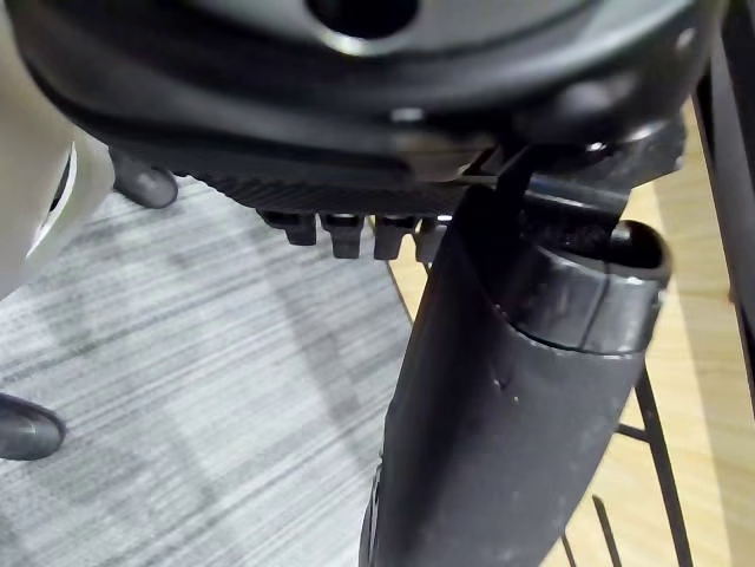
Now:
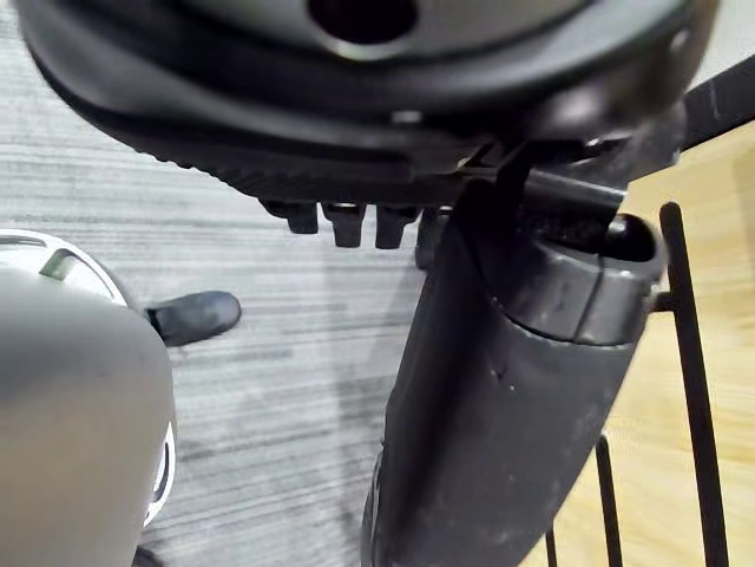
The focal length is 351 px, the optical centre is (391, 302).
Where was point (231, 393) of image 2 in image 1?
[133, 276]
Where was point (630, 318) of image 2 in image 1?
on the gripper
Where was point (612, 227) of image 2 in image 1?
on the gripper
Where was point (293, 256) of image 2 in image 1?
hidden
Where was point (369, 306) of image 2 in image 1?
hidden
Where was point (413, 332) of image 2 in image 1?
on the gripper
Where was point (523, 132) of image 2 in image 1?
on the gripper
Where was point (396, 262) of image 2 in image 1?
hidden
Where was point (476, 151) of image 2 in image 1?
on the gripper
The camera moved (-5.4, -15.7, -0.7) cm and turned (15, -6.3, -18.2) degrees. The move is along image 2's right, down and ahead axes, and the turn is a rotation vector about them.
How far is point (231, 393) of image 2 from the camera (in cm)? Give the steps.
In image 1: (133, 276)
Lens distortion: small
Without the rotation = (133, 276) rotated by (-15, 6.3, 18.2) degrees = (196, 298)
Disparity in y = 298 − 393 = -95 px
Pixels from centre = 298 − 302 = -4 px
Depth = (focal length × move down − pixels from centre × move ahead) ÷ disparity = (351 × (-15.7) − (-4) × (-0.7)) ÷ (-95) = (-5510.7 − 2.8) ÷ (-95) = -5513.5 ÷ (-95) = 58.0 cm
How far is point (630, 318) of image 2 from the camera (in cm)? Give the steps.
In image 1: it moves with the camera, so can't triangulate
Depth ≈ 5.1 cm
